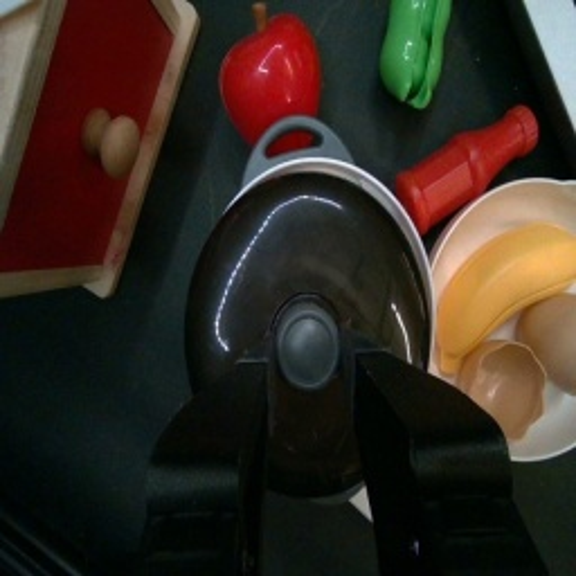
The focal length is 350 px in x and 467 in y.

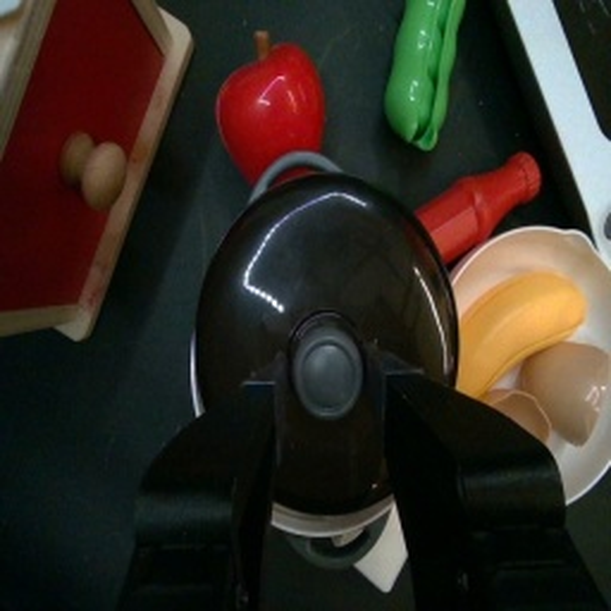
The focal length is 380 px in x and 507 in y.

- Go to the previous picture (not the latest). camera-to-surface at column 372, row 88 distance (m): 0.212
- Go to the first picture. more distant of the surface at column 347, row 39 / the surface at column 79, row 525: surface at column 79, row 525
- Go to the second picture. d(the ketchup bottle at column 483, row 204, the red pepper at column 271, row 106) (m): 0.114
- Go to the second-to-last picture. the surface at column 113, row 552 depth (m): 0.247
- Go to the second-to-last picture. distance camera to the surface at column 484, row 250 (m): 0.199
